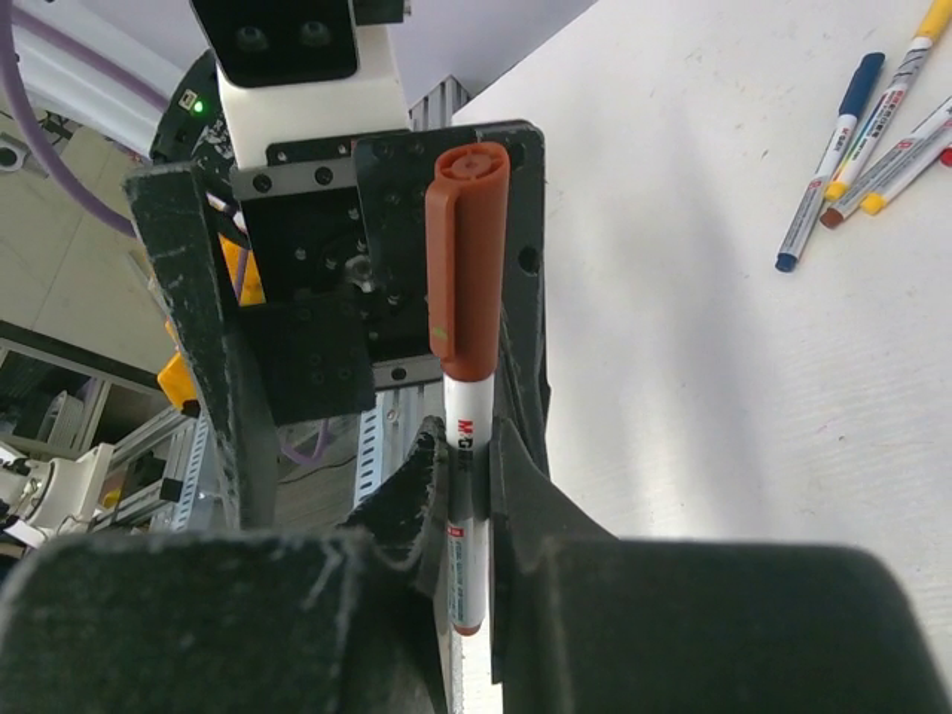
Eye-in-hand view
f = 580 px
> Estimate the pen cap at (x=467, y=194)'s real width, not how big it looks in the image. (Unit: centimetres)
My estimate is 1.3 cm.
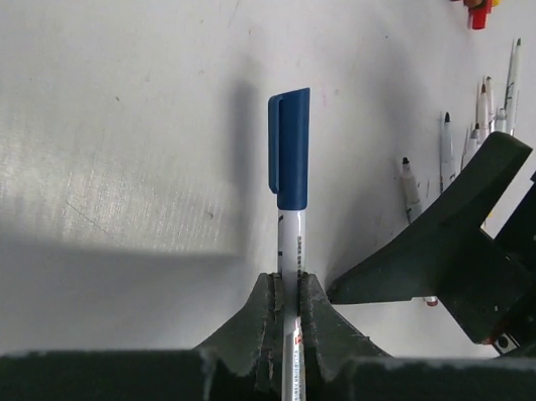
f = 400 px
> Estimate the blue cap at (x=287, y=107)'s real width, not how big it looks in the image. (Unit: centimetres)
My estimate is 1.3 cm.
